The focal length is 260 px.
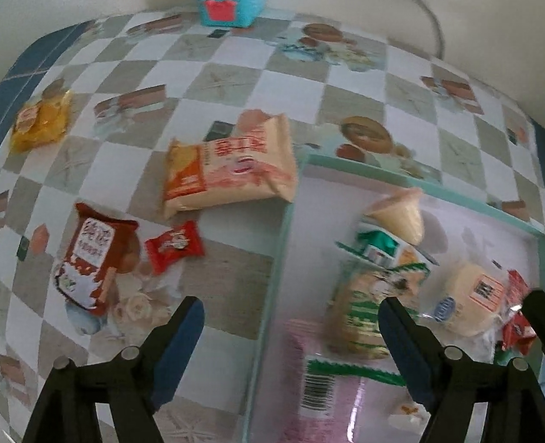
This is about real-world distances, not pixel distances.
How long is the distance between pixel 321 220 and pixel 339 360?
4.04 inches

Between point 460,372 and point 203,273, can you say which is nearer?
point 460,372

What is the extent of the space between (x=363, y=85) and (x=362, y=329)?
0.244 meters

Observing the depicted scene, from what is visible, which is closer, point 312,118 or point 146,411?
point 146,411

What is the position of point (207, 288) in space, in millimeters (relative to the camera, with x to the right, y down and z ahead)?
(-48, 48, 181)

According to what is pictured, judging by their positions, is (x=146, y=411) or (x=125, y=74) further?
(x=125, y=74)

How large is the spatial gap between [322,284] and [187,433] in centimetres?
16.1

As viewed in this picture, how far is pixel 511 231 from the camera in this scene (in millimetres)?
191

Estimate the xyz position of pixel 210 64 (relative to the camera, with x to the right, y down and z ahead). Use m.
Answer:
(-0.072, -0.174, 0.248)

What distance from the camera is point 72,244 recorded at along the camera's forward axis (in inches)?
6.35

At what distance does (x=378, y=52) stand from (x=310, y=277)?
29.4 cm

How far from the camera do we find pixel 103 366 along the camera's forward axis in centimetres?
6.2

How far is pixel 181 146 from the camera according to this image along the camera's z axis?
0.191m

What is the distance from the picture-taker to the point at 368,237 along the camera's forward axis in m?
0.168

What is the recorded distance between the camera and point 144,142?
0.216 meters

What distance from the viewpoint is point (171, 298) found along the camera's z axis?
178 mm

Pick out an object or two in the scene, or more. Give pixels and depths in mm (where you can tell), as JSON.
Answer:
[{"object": "tray", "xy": [284, 248], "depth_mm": 179}, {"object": "yellow packet", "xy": [39, 123]}, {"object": "green biscuit pack", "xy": [360, 312], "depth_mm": 130}, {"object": "small red candy", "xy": [172, 247], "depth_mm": 174}, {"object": "tablecloth", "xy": [226, 78], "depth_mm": 241}, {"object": "orange bag", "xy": [229, 169], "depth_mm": 162}]

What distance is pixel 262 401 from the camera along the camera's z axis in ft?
0.508
